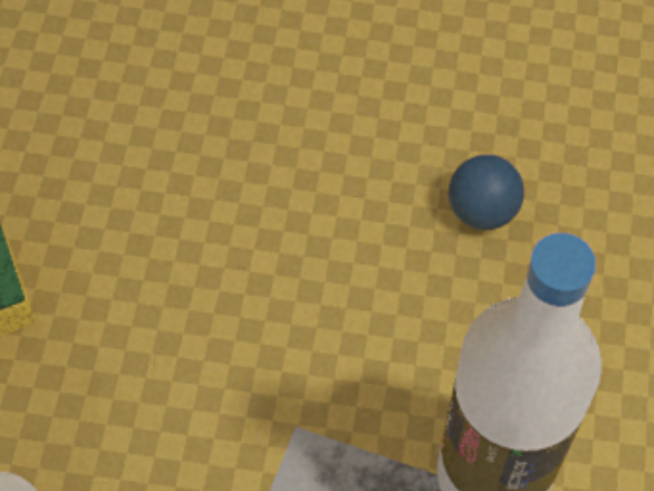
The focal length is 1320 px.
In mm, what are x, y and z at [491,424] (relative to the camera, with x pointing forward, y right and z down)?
(702, 88, 96)

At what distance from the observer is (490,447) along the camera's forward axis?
0.73 metres

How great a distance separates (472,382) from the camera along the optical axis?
2.273 feet

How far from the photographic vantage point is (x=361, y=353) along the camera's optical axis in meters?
0.91

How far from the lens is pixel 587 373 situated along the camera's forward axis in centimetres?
68.1

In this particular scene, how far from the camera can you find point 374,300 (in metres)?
0.93

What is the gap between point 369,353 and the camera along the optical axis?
2.981 feet

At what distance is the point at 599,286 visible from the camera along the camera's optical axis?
93.2 centimetres

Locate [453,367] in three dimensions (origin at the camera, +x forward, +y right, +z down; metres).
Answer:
(0.903, 0.087, 0.084)

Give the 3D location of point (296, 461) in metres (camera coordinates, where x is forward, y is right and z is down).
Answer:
(0.873, -0.020, 0.141)

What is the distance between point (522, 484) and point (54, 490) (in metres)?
0.30

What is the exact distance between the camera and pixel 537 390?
0.67m

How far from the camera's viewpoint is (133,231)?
95.5cm
